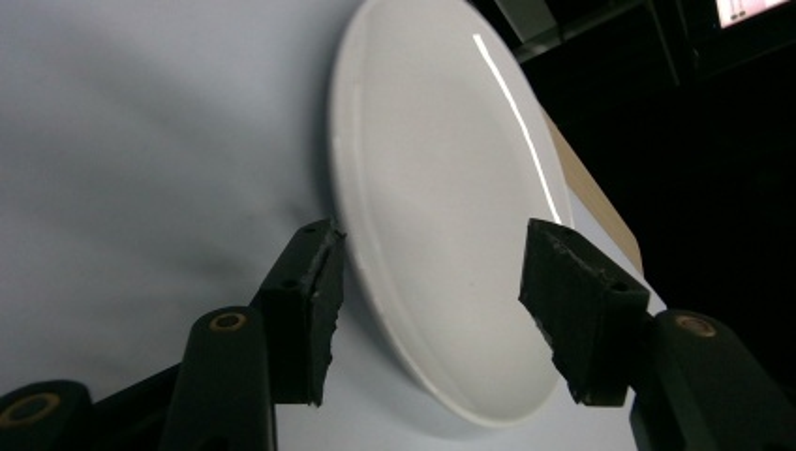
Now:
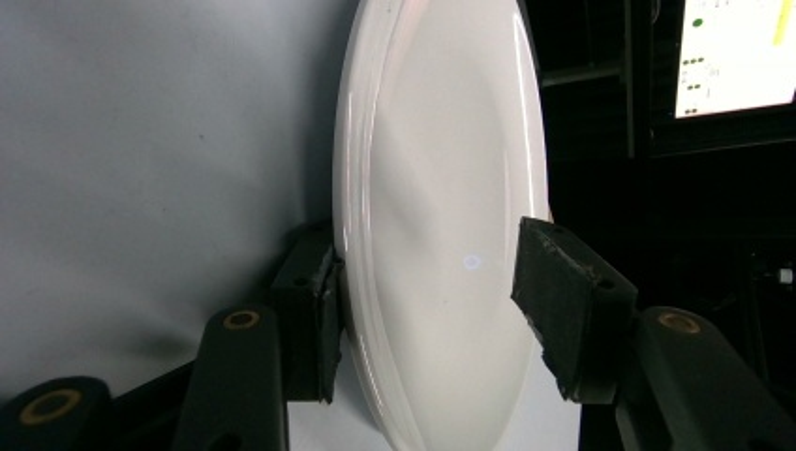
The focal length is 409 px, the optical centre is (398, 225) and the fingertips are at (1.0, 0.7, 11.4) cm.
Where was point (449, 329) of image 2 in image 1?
[485, 303]
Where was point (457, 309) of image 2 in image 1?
[489, 284]
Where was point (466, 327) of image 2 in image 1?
[503, 299]
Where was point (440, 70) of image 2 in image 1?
[424, 93]
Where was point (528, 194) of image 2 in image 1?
[541, 183]
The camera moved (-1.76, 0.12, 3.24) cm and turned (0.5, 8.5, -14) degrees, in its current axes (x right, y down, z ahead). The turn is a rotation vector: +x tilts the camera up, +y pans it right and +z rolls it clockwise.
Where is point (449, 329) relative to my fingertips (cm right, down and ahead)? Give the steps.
In image 1: (485, 303)
Lens distortion: small
Without the rotation = (485, 303) rotated by (-0.5, -8.5, 14) degrees = (402, 317)
Shift in x = 402 - 449 = -47 px
Pixels from centre = 402 - 398 = 4 px
Depth = (focal length * move right - pixels from centre * move ahead) / shift = (409 * (-1.76) - 4 * 3.24) / (-47) = (-719.84 - 12.96) / (-47) = -732.8 / (-47) = 15.6 cm
Right of the camera = (x - centre x) * depth / focal length = (449 - 398) * 15.6 / 409 = 1.9 cm
Down from the camera = (y - centre y) * depth / focal length = (329 - 225) * 15.6 / 409 = 4.0 cm
Offset = (right, down, depth) - fingertips = (1.9, 4.0, 15.6) - (1.0, 0.7, 11.4) = (0.9, 3.3, 4.2) cm
Is that point where the fingertips would close? no
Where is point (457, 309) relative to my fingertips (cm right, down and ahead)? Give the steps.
In image 1: (489, 284)
Lens distortion: small
Without the rotation = (489, 284) rotated by (-0.5, -8.5, 14) degrees = (411, 299)
Shift in x = 411 - 457 = -46 px
Pixels from centre = 411 - 398 = 13 px
Depth = (focal length * move right - pixels from centre * move ahead) / shift = (409 * (-1.76) - 13 * 3.24) / (-46) = (-719.84 - 42.12) / (-46) = -761.96 / (-46) = 16.6 cm
Right of the camera = (x - centre x) * depth / focal length = (457 - 398) * 16.6 / 409 = 2.4 cm
Down from the camera = (y - centre y) * depth / focal length = (309 - 225) * 16.6 / 409 = 3.4 cm
Offset = (right, down, depth) - fingertips = (2.4, 3.4, 16.6) - (1.0, 0.7, 11.4) = (1.4, 2.7, 5.2) cm
Is that point where the fingertips would close? no
